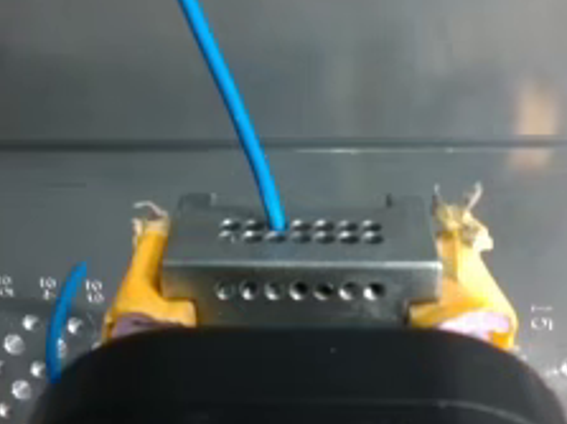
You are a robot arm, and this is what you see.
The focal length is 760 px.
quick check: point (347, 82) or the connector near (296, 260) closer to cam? the connector near (296, 260)
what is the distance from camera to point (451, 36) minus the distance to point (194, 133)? -3.6 centimeters
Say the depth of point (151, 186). 26.7 centimeters
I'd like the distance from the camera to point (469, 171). 22.9 centimeters
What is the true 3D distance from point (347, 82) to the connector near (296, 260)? 12.6 centimeters
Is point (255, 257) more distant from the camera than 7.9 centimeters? yes
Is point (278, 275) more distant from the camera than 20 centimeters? no
